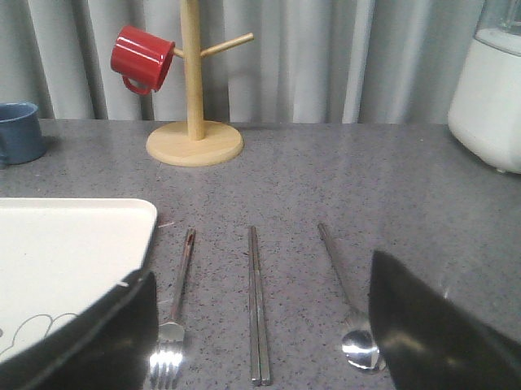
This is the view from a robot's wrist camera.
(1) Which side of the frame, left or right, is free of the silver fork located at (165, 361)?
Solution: right
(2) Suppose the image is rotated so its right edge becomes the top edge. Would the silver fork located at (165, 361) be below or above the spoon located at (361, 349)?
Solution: below
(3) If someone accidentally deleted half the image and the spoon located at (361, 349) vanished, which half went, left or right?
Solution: right
